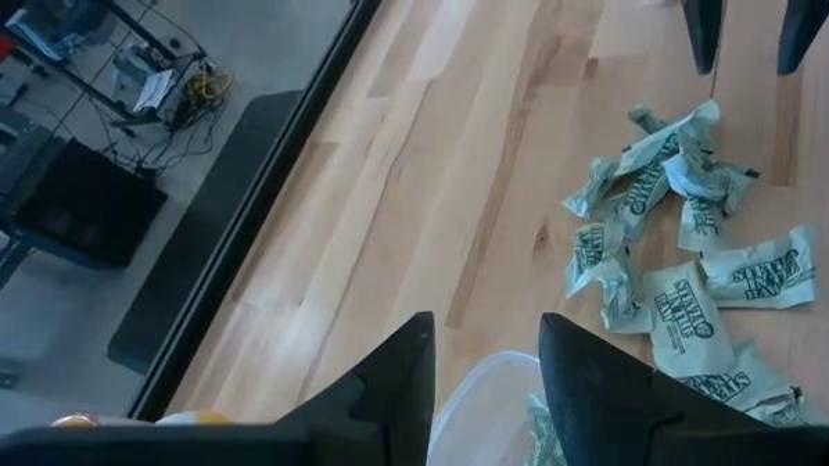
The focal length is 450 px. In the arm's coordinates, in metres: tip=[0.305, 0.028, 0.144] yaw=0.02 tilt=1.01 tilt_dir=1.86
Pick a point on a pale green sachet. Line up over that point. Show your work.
Pale green sachet: pixel (763, 276)
Going straight down, the gripper lands at: (582, 447)
Error right in the image: about 0.096 m
Error up in the image: about 0.062 m
Image right, in the arm's axes = (cos(yaw), sin(yaw)) = (cos(0.02), sin(0.02)) = (1.000, 0.020)
Image up, in the arm's axes = (-sin(yaw), cos(yaw)) = (-0.020, 1.000)
Move = error right * image right + error up * image up = 0.096 * (1.000, 0.020) + 0.062 * (-0.020, 1.000) = (0.095, 0.064) m
Target = tip + move = (0.305, 0.028) + (0.095, 0.064) = (0.400, 0.092) m
Distance to move = sqrt(0.095^2 + 0.064^2) = 0.115 m
Lined up already (within 0.02 m)? 0.115 >= 0.02, so no
